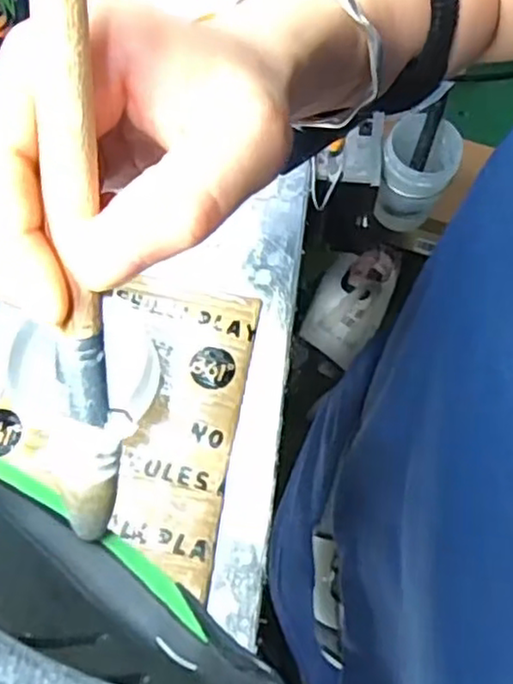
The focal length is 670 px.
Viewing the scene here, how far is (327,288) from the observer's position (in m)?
1.265

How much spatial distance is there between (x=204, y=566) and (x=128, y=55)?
397 mm

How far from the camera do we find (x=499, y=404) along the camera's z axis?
172mm

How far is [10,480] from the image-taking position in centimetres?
21.2

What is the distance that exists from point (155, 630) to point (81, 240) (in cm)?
9.6

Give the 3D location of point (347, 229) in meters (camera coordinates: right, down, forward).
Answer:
(0.103, -0.131, 0.751)

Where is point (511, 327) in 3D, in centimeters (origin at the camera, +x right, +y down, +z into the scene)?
(6.5, -0.5, 17.3)

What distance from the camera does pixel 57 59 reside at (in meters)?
0.129

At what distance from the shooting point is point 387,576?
0.892 feet

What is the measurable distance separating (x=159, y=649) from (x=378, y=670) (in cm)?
14.3

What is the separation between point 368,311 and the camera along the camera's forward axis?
1279 millimetres

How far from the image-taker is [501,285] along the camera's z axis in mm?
180

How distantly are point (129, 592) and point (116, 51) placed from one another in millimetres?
133

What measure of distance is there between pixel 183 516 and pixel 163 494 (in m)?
0.021

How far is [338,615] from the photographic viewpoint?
13.02 inches

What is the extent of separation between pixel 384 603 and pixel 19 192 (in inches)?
8.39

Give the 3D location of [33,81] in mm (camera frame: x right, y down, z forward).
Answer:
(-46, -54, 132)

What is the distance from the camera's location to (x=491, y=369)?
178mm
